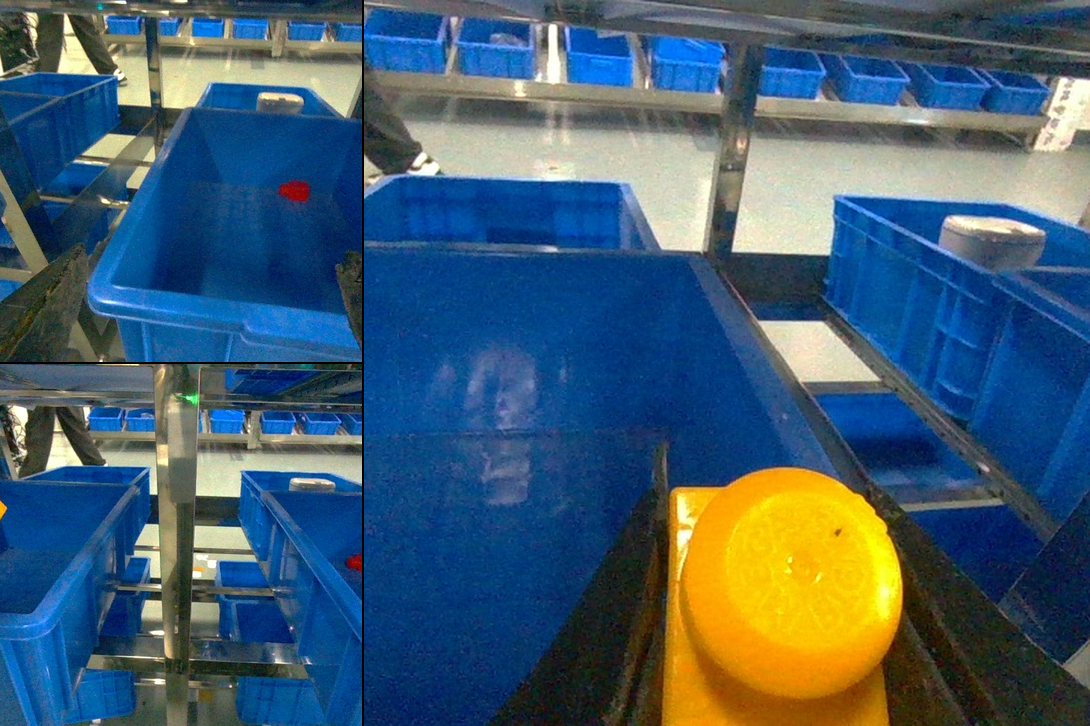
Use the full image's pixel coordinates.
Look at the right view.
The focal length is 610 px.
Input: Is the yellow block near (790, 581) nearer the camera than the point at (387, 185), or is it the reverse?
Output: the yellow block near (790, 581)
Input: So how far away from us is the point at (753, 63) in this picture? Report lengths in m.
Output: 0.790 m
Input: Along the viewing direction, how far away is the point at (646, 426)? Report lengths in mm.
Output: 555 mm
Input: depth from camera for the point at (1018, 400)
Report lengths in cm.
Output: 57.1 cm
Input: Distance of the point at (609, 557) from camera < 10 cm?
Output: yes
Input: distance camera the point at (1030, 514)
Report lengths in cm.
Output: 56.4 cm
